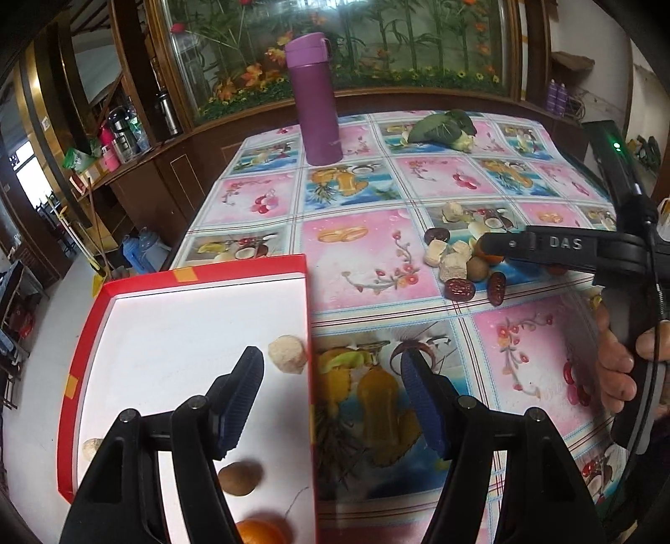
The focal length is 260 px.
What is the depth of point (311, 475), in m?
0.132
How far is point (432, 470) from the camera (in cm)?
12.4
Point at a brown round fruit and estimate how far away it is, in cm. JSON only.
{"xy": [241, 477], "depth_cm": 11.5}
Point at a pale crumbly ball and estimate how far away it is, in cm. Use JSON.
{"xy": [287, 354], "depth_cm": 17.5}
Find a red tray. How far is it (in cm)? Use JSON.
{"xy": [189, 276], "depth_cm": 22.8}
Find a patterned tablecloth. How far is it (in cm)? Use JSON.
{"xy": [369, 251], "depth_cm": 25.6}
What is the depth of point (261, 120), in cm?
105.4
